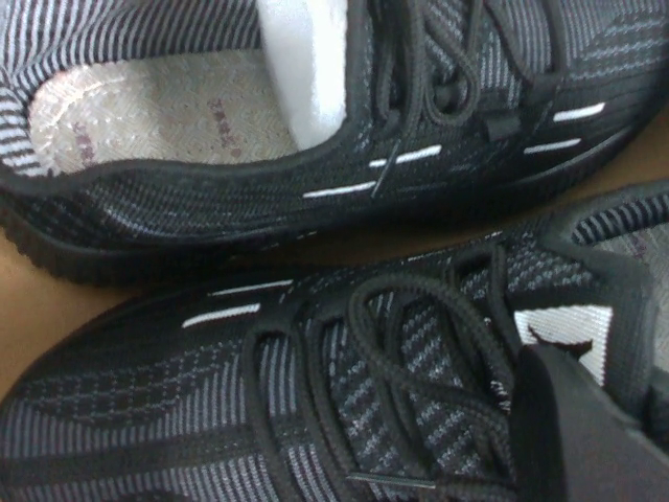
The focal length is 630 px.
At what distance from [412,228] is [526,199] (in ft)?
0.136

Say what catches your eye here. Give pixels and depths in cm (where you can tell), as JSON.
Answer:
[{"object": "laces", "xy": [417, 345]}, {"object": "white insert", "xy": [303, 64], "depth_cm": 16.2}]

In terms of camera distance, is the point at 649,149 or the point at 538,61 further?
the point at 649,149

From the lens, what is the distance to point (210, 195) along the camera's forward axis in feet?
0.553

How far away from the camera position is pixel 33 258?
22.1 cm

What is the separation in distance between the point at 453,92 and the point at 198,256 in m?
0.097

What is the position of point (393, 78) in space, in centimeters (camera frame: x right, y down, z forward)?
(1.6, -4.5, 15.7)

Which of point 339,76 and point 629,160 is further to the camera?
point 629,160

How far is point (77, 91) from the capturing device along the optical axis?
0.203 metres

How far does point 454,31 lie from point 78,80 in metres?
0.119

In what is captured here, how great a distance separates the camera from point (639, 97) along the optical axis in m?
0.208

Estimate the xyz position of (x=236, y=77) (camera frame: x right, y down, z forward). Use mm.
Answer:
(-31, -61, 212)

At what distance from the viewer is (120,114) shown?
20.6cm

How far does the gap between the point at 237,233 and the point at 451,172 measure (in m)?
0.068

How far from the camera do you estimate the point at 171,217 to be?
0.175 metres

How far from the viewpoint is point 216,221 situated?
18.2 cm

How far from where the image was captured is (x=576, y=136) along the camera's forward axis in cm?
20.5
